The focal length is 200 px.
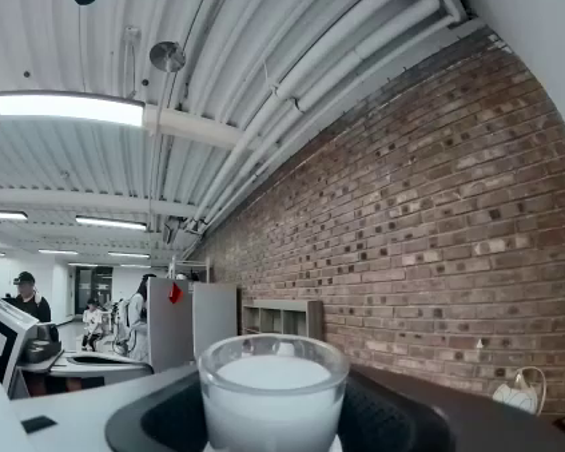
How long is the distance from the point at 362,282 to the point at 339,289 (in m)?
0.159

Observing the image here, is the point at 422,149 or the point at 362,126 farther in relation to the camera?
the point at 362,126

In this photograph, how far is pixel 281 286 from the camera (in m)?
1.591

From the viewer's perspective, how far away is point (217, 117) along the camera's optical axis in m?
1.733

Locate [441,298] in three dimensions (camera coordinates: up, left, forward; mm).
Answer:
(-266, -657, 674)

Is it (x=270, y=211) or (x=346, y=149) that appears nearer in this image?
(x=346, y=149)

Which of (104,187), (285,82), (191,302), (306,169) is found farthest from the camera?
(104,187)

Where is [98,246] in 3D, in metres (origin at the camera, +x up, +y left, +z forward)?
(-0.249, 3.888, 3.366)

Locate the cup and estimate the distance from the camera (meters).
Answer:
[271,436], 0.043 meters

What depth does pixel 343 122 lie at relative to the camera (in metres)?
1.337

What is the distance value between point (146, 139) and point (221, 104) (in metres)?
0.902

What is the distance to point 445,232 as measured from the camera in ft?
2.387

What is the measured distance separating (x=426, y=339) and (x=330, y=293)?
1.958 ft

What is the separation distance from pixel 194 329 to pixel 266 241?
45.22 inches

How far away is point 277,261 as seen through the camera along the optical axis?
1.703 metres

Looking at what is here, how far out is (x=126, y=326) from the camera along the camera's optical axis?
147.8 cm

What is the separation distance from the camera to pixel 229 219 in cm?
286.5

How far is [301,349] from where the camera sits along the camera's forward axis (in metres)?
0.083
